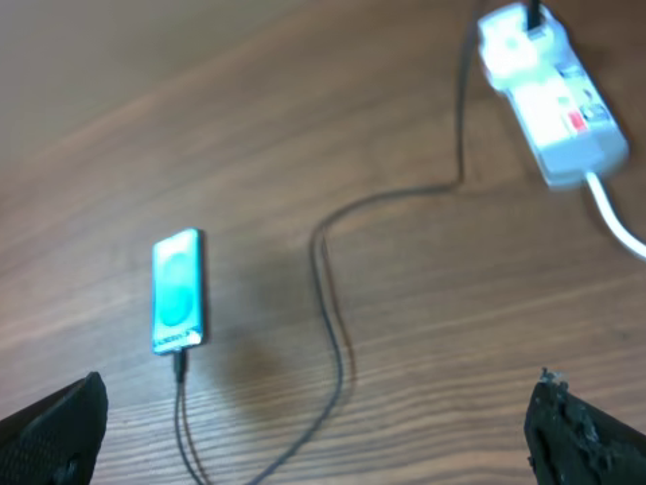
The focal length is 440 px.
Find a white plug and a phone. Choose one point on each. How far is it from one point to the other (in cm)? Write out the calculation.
White plug: pixel (534, 72), depth: about 39.6 cm
Phone: pixel (179, 295), depth: about 50.8 cm
Offset across the image: about 42.0 cm
Depth offset = 50.8 - 39.6 = 11.2 cm
Total distance = sqrt(offset across the image^2 + depth offset^2) = sqrt(42.0^2 + 11.2^2) = 43.5 cm
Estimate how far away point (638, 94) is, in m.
0.390
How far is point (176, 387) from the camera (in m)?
0.469
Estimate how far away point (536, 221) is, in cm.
38.3
